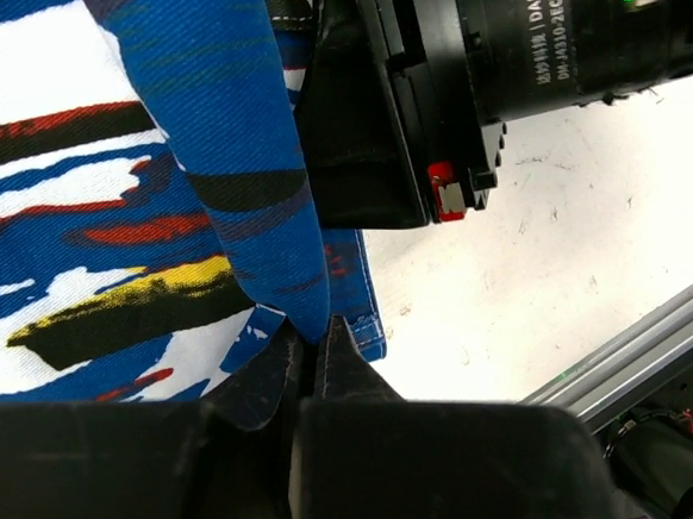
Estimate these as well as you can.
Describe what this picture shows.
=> A multicoloured, mostly blue piece of fabric is on a white surface, with black robot parts at the top and bottom of the view.
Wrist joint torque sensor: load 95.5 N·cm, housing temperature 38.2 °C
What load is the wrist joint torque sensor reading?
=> 95.5 N·cm
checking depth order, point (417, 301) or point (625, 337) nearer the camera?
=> Point (417, 301).
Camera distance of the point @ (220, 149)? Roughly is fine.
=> Approximately 12 centimetres.
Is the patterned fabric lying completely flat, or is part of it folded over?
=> Part of it is folded over
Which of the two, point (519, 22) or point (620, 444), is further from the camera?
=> Point (620, 444).
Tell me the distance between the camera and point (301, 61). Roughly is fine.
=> Approximately 17 centimetres.
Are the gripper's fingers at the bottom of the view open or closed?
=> Closed, pinching the fabric
